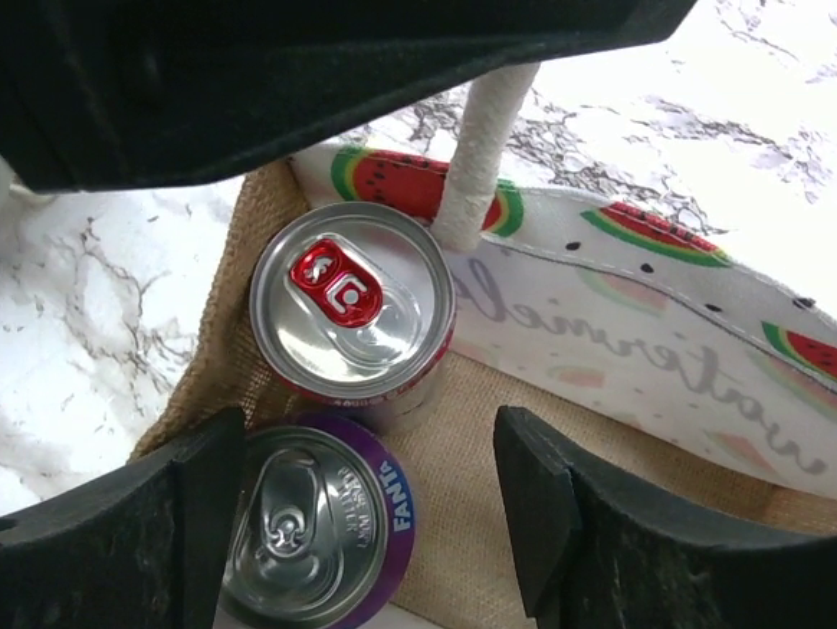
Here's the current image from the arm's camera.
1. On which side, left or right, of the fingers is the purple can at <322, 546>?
left
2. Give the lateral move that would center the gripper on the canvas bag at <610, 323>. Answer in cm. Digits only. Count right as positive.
7.3
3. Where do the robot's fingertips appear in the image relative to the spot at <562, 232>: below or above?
below
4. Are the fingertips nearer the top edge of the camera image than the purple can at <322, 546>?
yes
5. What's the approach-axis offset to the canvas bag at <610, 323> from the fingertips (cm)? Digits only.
3.5
